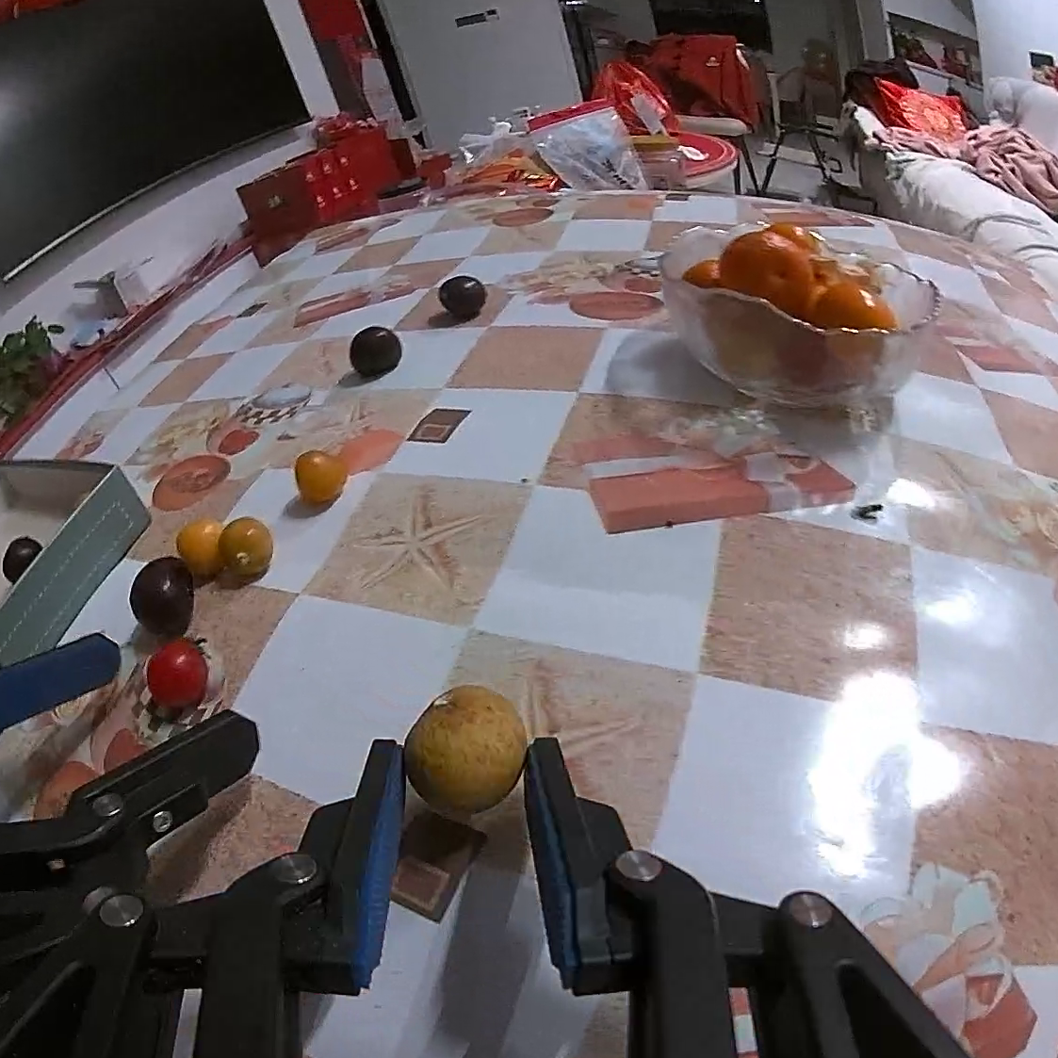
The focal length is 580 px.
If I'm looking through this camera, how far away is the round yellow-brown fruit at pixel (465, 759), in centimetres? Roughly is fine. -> It's roughly 11 centimetres from the lens.
